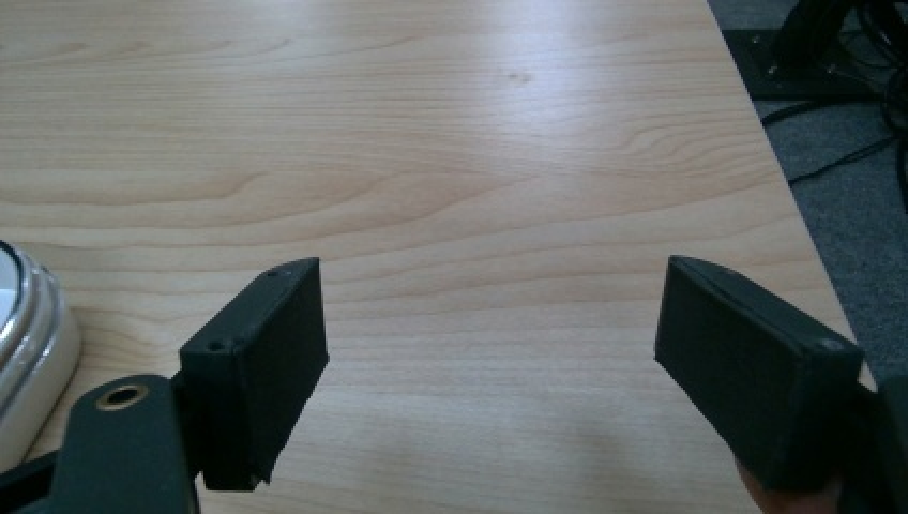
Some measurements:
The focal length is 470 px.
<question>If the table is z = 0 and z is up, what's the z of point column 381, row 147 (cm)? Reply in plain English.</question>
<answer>Its height is 0.0 centimeters.</answer>
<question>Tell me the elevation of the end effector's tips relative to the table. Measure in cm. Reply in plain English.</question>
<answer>I'd estimate 3.3 centimeters.</answer>
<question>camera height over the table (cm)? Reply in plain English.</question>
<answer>The camera is at 13.0 centimeters.</answer>
